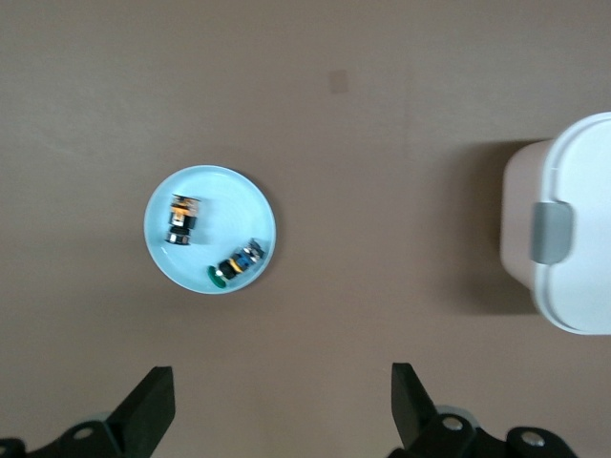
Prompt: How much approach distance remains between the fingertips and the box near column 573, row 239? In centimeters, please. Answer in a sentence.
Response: The axial distance from the jaws to the box near column 573, row 239 is 22cm.

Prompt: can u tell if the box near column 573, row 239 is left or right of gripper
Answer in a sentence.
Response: Relative to my fingers, the box near column 573, row 239 is on my right.

